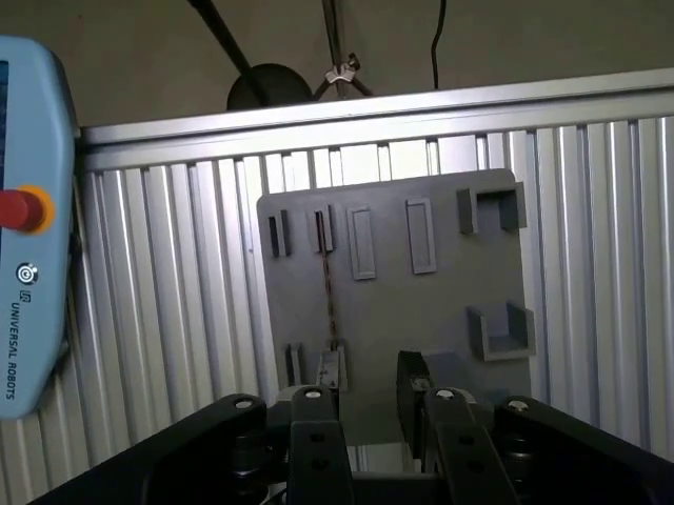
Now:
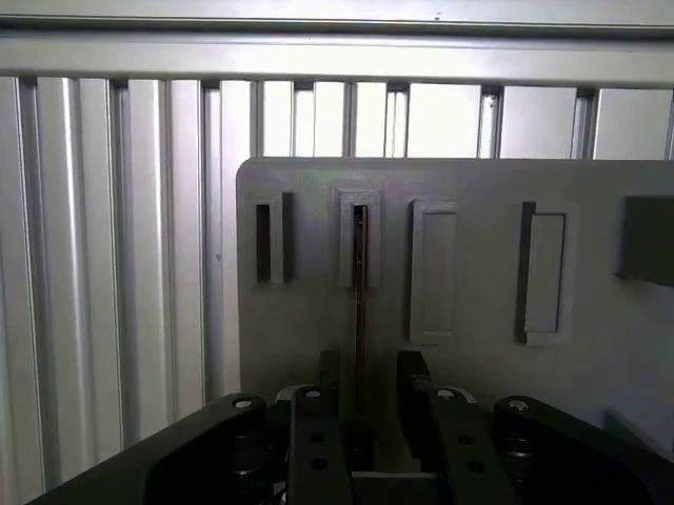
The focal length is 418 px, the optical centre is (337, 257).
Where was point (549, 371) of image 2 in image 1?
[434, 288]
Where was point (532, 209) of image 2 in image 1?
[407, 203]
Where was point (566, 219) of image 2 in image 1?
[424, 207]
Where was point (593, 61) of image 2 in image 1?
[432, 124]
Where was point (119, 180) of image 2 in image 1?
[195, 215]
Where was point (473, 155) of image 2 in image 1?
[377, 179]
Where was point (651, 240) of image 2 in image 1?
[466, 211]
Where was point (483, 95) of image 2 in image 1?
[379, 148]
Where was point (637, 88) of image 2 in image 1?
[457, 135]
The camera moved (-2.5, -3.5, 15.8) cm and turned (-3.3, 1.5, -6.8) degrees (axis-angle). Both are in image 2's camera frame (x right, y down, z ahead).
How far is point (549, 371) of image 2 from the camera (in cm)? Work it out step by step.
Match in image 1: (434, 288)
Lens distortion: small
With the camera's turn undone = (434, 288) rotated by (3.3, -1.5, 6.8) degrees = (419, 274)
Disparity in x = 419 - 549 = -130 px
Pixels from centre = 419 - 337 = 82 px
Depth = (focal length * move right - pixels from centre * move ahead) / disparity = (418 * (-2.5) - 82 * 15.8) / (-130) = (-1045 - 1295.6) / (-130) = -2340.6 / (-130) = 18.0 cm
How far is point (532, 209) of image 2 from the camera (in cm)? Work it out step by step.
Match in image 1: (407, 203)
Lens distortion: small
With the camera's turn undone = (407, 203) rotated by (3.3, -1.5, 6.8) degrees = (404, 187)
Disparity in x = 404 - 532 = -128 px
Pixels from centre = 404 - 337 = 67 px
Depth = (focal length * move right - pixels from centre * move ahead) / disparity = (418 * (-2.5) - 67 * 15.8) / (-128) = (-1045 - 1058.6) / (-128) = -2103.6 / (-128) = 16.4 cm
